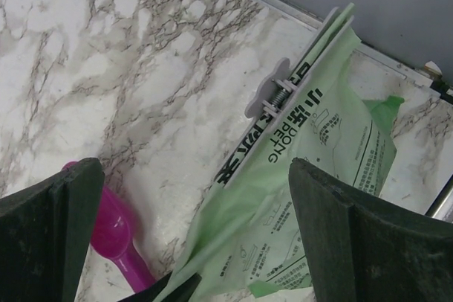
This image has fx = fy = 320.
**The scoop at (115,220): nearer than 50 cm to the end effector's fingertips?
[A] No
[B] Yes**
[B] Yes

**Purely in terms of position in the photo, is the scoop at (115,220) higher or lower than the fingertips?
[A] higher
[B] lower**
[B] lower

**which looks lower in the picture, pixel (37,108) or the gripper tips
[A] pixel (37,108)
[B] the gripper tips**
[B] the gripper tips

